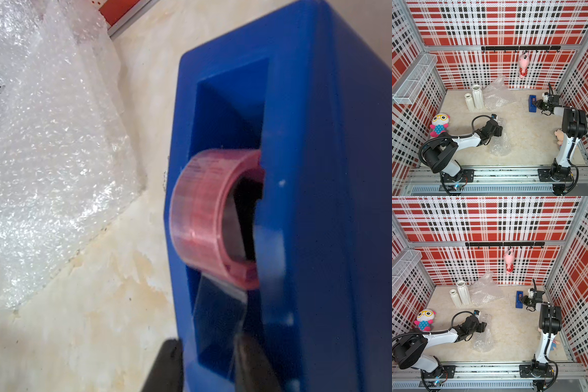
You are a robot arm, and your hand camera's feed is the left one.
### Camera-to-red roll at column 209, row 216 range (centimetres)?
8.9

### Camera-to-blue dispenser at column 320, row 189 range (centimetres)?
8.6

### Camera-to-point at column 127, row 375 range (centimetres)?
24.1

### Camera-to-point at column 290, row 22 range (centimetres)?
9.0

